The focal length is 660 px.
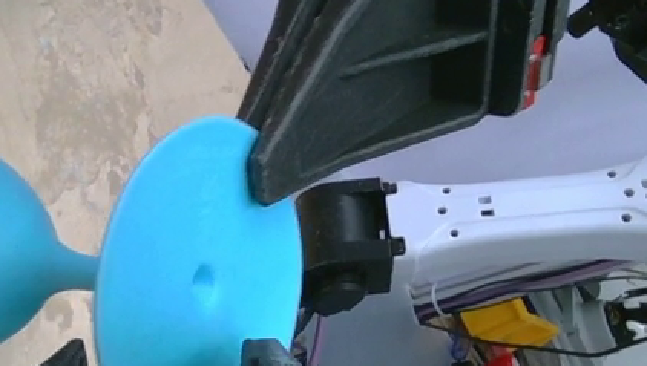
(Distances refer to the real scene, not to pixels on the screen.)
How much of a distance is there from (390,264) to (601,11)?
0.743 feet

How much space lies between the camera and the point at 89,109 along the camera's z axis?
1.599ft

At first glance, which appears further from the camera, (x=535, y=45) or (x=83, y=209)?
(x=83, y=209)

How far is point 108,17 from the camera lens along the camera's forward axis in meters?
0.549

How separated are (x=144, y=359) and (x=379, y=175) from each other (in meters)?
0.695

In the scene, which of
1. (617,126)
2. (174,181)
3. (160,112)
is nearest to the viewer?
(174,181)

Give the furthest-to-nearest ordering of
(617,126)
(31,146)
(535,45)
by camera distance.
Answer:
(617,126), (31,146), (535,45)

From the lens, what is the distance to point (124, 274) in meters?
0.113

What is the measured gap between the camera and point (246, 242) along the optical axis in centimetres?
14.8

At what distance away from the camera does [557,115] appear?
71.6 centimetres

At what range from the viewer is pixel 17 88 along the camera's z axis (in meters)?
0.434

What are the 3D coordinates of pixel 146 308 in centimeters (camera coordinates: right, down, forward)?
(-3.3, 2.4, 11.9)

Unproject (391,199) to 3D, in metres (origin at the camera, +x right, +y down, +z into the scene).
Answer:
(0.046, 0.013, 0.487)

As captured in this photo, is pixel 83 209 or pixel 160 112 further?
pixel 160 112

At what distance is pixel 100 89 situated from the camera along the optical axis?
1.666 ft

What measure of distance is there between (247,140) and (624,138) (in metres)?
0.640

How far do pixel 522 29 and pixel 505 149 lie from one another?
57.8cm

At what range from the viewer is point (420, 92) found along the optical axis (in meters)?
0.195

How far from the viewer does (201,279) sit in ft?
0.448

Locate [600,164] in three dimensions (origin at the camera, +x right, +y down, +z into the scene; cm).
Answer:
(27.6, -1.6, 72.8)

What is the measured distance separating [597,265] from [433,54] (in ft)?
1.368
